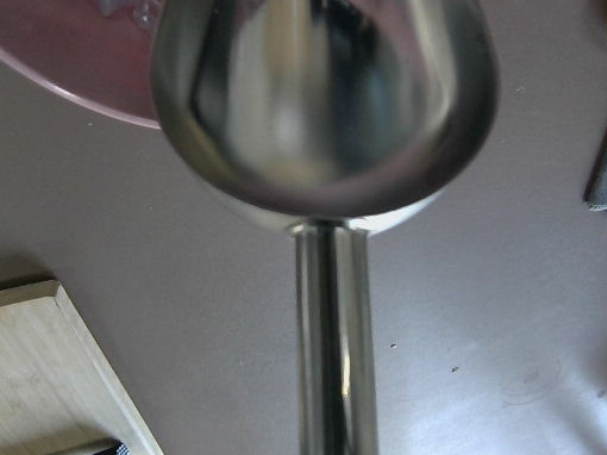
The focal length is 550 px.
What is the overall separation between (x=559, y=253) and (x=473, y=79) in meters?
0.342

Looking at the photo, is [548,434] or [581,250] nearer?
[581,250]

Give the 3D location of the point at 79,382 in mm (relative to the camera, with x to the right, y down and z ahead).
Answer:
(-161, 112, 394)

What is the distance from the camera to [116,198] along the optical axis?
1.056 feet

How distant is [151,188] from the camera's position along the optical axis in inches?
12.70

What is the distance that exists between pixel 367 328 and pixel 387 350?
0.367 meters

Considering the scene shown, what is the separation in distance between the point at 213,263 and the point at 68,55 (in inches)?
7.75

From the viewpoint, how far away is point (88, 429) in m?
0.430

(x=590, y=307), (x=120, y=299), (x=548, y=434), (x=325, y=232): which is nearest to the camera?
(x=325, y=232)

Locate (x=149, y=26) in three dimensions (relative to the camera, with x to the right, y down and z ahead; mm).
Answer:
(-64, -83, 223)

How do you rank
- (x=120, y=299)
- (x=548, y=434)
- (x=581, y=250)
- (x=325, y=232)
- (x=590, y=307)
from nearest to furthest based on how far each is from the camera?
(x=325, y=232), (x=120, y=299), (x=581, y=250), (x=590, y=307), (x=548, y=434)

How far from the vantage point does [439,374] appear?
49.9 cm

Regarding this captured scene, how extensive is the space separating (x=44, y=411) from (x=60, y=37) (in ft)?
1.025

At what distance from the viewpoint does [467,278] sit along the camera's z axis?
0.423 m

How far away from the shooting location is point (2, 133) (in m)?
0.285

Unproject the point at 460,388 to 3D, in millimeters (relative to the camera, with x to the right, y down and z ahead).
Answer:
(145, 149, 520)

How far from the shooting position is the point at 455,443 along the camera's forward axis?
584mm

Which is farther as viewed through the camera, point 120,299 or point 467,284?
point 467,284

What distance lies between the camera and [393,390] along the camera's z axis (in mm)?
501

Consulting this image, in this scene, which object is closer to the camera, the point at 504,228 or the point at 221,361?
the point at 504,228

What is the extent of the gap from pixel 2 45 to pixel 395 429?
48.9 centimetres

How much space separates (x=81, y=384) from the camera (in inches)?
15.59
